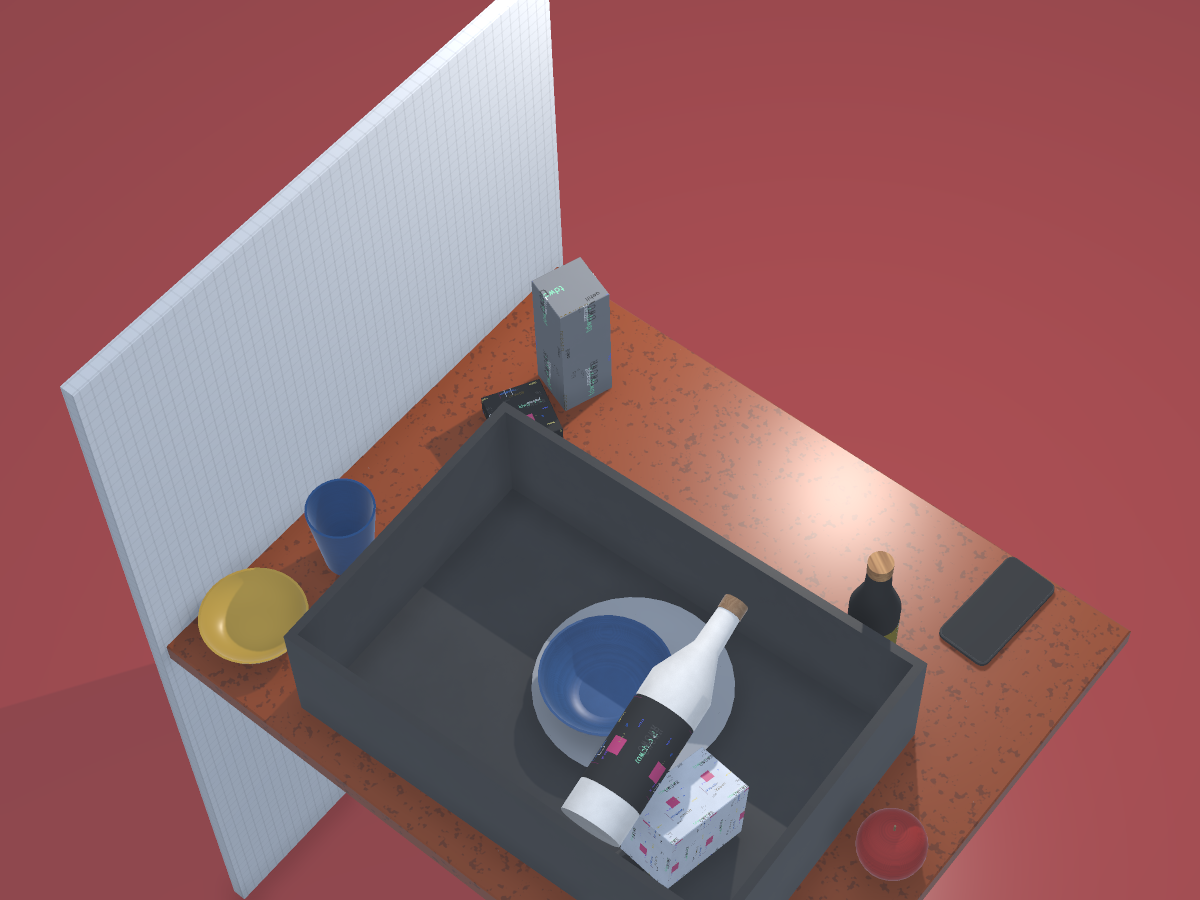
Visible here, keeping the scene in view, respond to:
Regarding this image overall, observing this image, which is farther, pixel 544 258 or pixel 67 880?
pixel 67 880

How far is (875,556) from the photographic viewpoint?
2.792 m

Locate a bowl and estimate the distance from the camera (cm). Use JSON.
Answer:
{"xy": [597, 670], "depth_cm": 296.9}

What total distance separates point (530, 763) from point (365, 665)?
0.238 meters

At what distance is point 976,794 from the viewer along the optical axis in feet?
9.452

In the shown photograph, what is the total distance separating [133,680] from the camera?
3.815 metres

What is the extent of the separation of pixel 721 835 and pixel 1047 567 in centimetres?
123.8

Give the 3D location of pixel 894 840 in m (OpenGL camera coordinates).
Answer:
(0.325, -0.432, -2.772)

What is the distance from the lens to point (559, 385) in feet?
10.365

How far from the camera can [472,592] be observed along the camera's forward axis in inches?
119.74

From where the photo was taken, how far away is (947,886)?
141.74 inches

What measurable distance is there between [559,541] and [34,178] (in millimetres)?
1702

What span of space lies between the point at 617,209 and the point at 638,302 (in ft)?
0.668

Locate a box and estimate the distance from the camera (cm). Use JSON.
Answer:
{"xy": [687, 818], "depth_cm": 275.5}

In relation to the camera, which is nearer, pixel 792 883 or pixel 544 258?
pixel 792 883

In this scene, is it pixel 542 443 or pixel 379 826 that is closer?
pixel 542 443

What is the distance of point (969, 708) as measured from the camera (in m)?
2.943

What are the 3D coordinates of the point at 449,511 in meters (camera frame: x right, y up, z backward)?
(-0.180, -0.074, -2.999)

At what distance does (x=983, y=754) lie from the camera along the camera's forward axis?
290.9 centimetres
